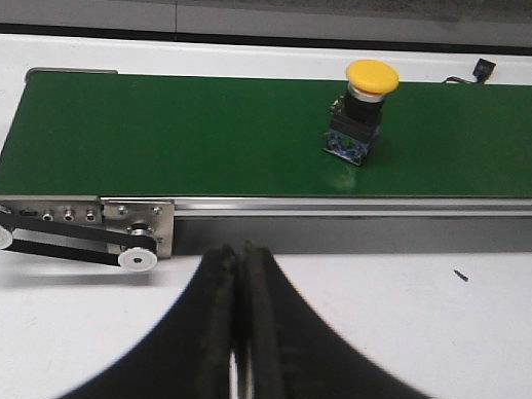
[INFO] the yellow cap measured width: 1.5 inches
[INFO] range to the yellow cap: 14.3 inches
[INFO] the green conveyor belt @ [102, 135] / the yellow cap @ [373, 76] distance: 8.3 inches
